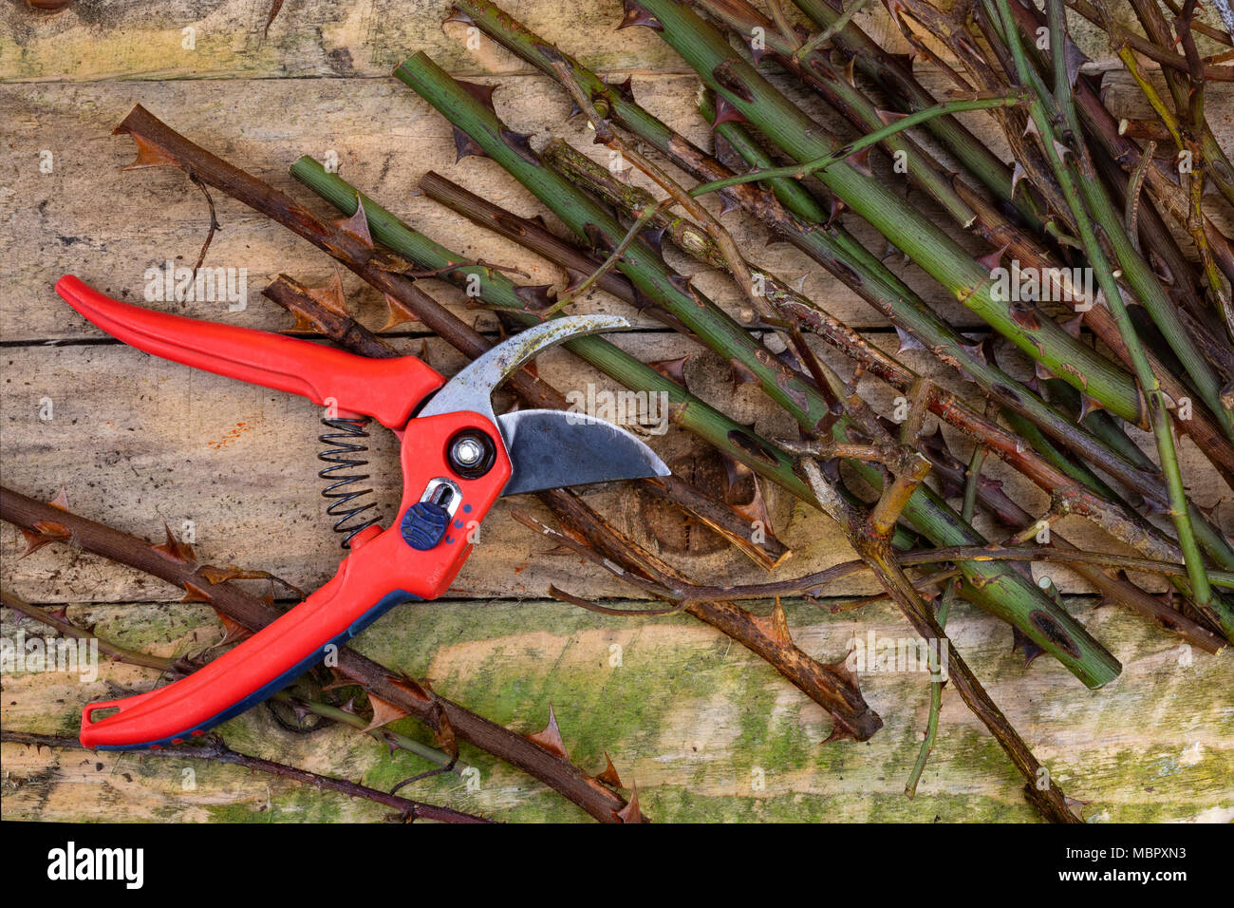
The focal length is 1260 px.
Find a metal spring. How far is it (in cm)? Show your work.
Position in the image: (344, 479)
Opposite edges: (341, 418), (350, 546)
Span in the image = √((350 - 341)² + (546 - 418)²) = 128 px
True span ≈ 4.1 cm
Depth = focal length · true span / span in the image = 1260 · 4.1 / 128 = 40.4 cm
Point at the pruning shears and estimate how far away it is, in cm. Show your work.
Position in the image: (426, 508)
Opposite edges: (85, 710), (624, 320)
Span in the image = √((624 - 85)² + (710 - 320)²) = 665 px
True span ≈ 20.0 cm
Depth = focal length · true span / span in the image = 1260 · 20.0 / 665 = 37.9 cm
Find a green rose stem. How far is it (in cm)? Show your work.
Position in the image: (751, 354)
Opposite edges: (410, 58), (1115, 676)
Span in the image = √((1115 - 410)² + (676 - 58)²) = 938 px
True span ≈ 29.4 cm
Depth = focal length · true span / span in the image = 1260 · 29.4 / 938 = 39.5 cm
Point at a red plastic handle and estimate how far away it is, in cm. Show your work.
Position in the image: (322, 609)
Opposite edges: (89, 747), (507, 457)
Span in the image = √((507 - 89)² + (747 - 457)²) = 509 px
True span ≈ 15.2 cm
Depth = focal length · true span / span in the image = 1260 · 15.2 / 509 = 37.6 cm
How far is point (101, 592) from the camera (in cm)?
41.8
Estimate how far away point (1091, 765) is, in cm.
42.4
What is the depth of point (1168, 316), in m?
0.384
